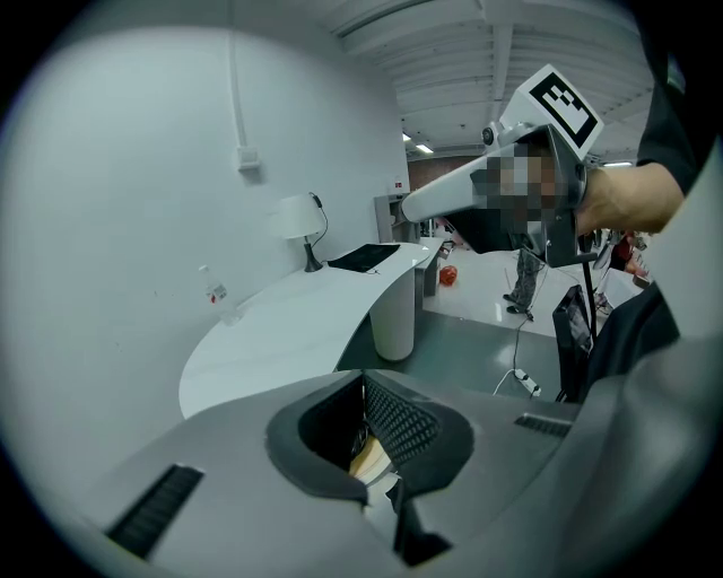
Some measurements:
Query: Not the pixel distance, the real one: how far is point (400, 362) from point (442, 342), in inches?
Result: 14.2 in
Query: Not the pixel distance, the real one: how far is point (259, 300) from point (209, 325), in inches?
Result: 9.0 in
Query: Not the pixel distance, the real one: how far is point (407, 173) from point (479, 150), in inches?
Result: 151.7 in
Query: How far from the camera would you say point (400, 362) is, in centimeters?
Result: 109.5 cm
